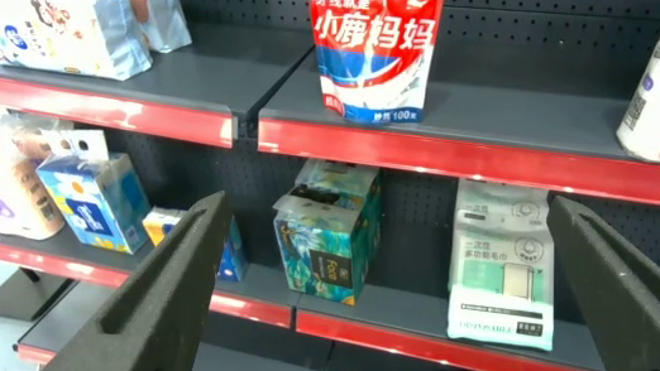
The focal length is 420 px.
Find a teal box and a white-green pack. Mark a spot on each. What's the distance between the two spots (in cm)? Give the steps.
Teal box: at (92, 187), depth ~ 69.5 cm
White-green pack: at (501, 273), depth ~ 69.5 cm
Difference in the image plane ~ 70.0 cm
Depth difference = 69.5 - 69.5 = 0.0 cm
Total distance = sqrt(difference in the image plane**2 + depth difference**2) = sqrt(70.0**2 + 0.0**2) = 70.0 cm
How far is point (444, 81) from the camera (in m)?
0.548
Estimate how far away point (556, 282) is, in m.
0.795
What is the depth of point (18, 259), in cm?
80.3
